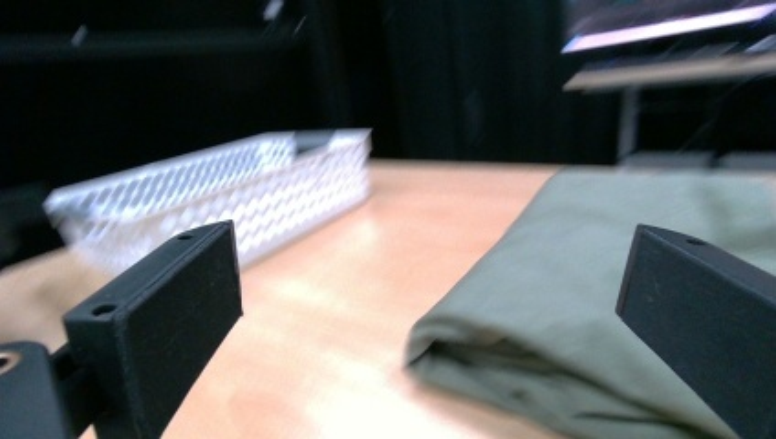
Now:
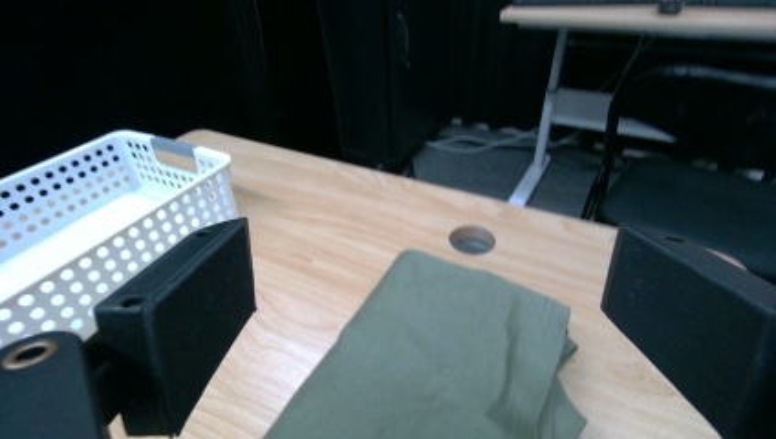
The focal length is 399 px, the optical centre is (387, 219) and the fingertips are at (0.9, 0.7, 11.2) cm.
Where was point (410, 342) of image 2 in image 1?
[592, 221]
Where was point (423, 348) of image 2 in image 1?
[610, 222]
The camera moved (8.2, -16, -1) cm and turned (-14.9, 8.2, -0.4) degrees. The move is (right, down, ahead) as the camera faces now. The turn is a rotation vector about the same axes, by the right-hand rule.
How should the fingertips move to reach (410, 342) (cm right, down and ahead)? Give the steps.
Match in image 1: (592, 221)
Lens distortion: small
With the camera's turn undone = (592, 221) rotated by (14.9, -8.2, 0.4) degrees = (530, 119)
Shift in y = 119 - 342 = -223 px
Pixels from centre = 119 - 219 = -100 px
Depth = (focal length · move down - pixels from centre · move ahead) / shift = (399 · (-16) - (-100) · (-1)) / (-223) = (-6384 - 100) / (-223) = -6484 / (-223) = 29.1 cm
Right of the camera = (x - centre x) · depth / focal length = (410 - 387) · 29.1 / 399 = 1.7 cm
Down from the camera = (y - centre y) · depth / focal length = (342 - 219) · 29.1 / 399 = 9.0 cm
From the fingertips = (right, down, depth) - fingertips = (1.7, 9.0, 29.1) - (0.9, 0.7, 11.2) = (0.8, 8.3, 17.9) cm
Is that point where the fingertips would close? no
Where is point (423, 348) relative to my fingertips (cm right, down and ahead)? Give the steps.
Match in image 1: (610, 222)
Lens distortion: small
With the camera's turn undone = (610, 222) rotated by (14.9, -8.2, 0.4) degrees = (546, 121)
Shift in y = 121 - 348 = -227 px
Pixels from centre = 121 - 219 = -98 px
Depth = (focal length · move down - pixels from centre · move ahead) / shift = (399 · (-16) - (-98) · (-1)) / (-227) = (-6384 - 98) / (-227) = -6482 / (-227) = 28.6 cm
Right of the camera = (x - centre x) · depth / focal length = (423 - 387) · 28.6 / 399 = 2.6 cm
Down from the camera = (y - centre y) · depth / focal length = (348 - 219) · 28.6 / 399 = 9.2 cm
From the fingertips = (right, down, depth) - fingertips = (2.6, 9.2, 28.6) - (0.9, 0.7, 11.2) = (1.7, 8.5, 17.4) cm
Is that point where the fingertips would close? no
